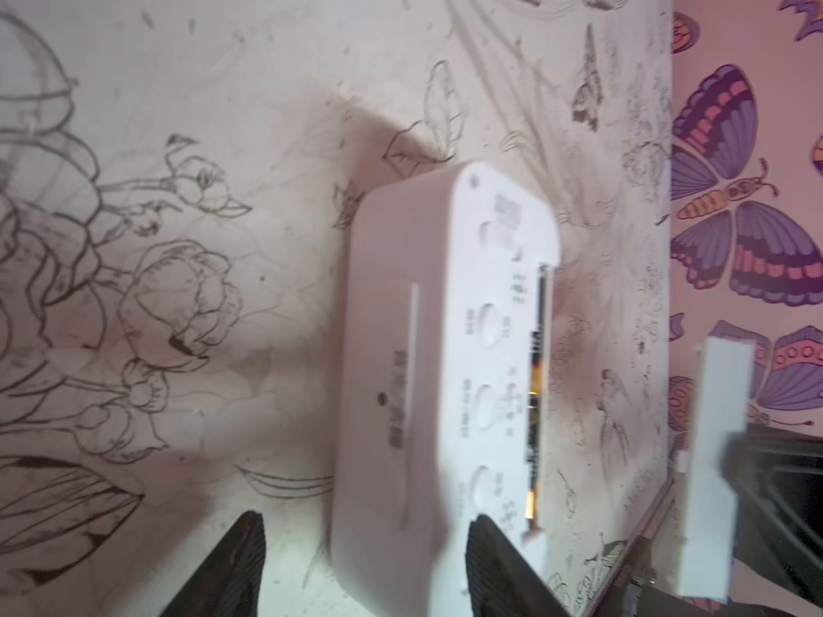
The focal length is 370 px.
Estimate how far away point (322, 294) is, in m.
0.128
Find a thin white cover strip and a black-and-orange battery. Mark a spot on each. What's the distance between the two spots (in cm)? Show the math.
Thin white cover strip: at (710, 470), depth ~ 14.7 cm
Black-and-orange battery: at (536, 367), depth ~ 13.8 cm
Gap in the image plane ~ 8.3 cm
Depth gap = 14.7 - 13.8 = 0.9 cm
Straight-line distance = sqrt(gap in the image plane**2 + depth gap**2) = sqrt(8.3**2 + 0.9**2) = 8.3 cm
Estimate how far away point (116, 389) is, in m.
0.088
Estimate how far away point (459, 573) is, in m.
0.103
